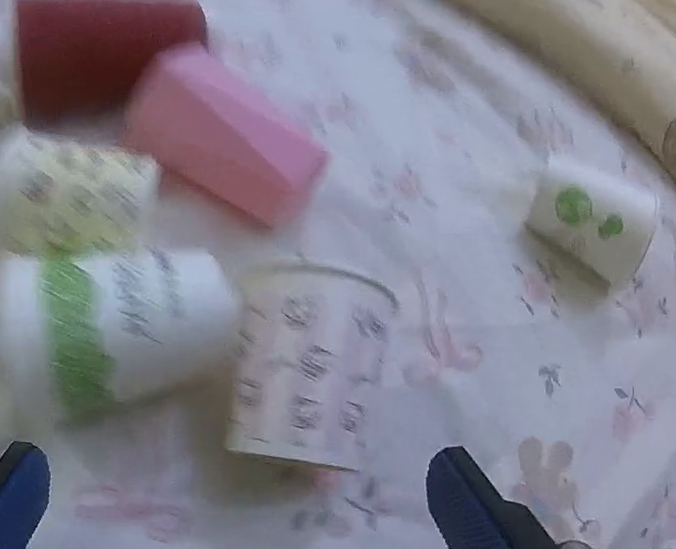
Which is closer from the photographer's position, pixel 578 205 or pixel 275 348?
pixel 275 348

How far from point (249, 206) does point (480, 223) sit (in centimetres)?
14.8

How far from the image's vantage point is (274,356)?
0.172 metres

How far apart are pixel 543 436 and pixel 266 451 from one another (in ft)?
0.533

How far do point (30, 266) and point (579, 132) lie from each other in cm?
40.4

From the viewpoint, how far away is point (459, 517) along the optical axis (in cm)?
9.8

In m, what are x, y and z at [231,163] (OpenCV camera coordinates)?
(-0.050, -0.054, 0.231)

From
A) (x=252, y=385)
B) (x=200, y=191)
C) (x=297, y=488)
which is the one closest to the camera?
(x=252, y=385)

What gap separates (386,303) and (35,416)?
0.447 feet

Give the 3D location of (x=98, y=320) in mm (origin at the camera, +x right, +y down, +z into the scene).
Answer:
(-79, 15, 152)

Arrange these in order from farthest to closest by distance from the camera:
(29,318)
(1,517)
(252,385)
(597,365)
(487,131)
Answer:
(487,131) → (597,365) → (252,385) → (29,318) → (1,517)

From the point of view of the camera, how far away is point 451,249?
0.289m

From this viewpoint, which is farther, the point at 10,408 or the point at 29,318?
the point at 10,408

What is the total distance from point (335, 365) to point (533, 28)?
1.303 feet

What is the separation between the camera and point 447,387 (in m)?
0.245

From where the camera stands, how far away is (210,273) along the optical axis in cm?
18.0

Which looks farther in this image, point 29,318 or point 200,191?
point 200,191

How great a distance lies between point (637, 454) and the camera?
251 mm

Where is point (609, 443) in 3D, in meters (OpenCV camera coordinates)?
(0.166, 0.093, 0.251)

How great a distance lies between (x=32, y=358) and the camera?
138mm

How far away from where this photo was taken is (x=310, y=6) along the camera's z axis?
393 millimetres

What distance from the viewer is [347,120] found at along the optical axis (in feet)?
1.065

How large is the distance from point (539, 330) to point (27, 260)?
0.876ft
